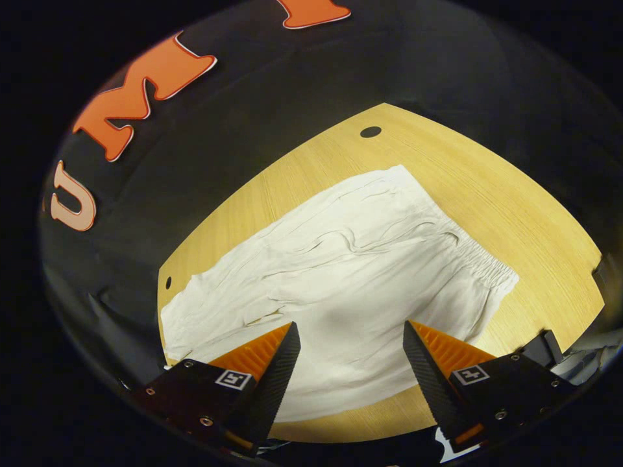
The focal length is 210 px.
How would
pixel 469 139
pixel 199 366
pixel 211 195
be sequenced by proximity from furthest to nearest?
pixel 211 195
pixel 469 139
pixel 199 366

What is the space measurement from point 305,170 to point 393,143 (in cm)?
20.8

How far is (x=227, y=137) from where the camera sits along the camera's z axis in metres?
0.47

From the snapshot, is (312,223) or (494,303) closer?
(494,303)

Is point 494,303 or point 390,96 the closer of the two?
point 494,303

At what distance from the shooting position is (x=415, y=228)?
26.2 centimetres

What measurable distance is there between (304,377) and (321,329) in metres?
0.09

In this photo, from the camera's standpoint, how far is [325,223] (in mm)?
356

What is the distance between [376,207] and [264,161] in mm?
391

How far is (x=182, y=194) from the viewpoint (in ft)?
1.81

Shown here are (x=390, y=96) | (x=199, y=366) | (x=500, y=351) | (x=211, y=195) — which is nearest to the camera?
(x=199, y=366)

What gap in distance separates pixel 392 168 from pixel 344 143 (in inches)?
7.25

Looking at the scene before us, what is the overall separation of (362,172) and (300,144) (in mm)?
270

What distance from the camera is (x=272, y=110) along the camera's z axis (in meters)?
0.44

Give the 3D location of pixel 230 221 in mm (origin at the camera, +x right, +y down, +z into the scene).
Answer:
(-220, -37, 534)

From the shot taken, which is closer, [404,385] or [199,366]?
[199,366]

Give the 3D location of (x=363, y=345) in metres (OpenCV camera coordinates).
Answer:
(0.060, 0.161, 0.223)

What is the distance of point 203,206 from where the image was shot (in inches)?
24.50

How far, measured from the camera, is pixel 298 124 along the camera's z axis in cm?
48.6

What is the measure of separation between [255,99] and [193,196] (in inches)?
14.68

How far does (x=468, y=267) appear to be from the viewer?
198 millimetres

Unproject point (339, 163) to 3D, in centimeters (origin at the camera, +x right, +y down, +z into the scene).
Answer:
(5.6, -16.9, 41.8)

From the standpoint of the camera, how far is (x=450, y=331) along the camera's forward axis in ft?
0.56
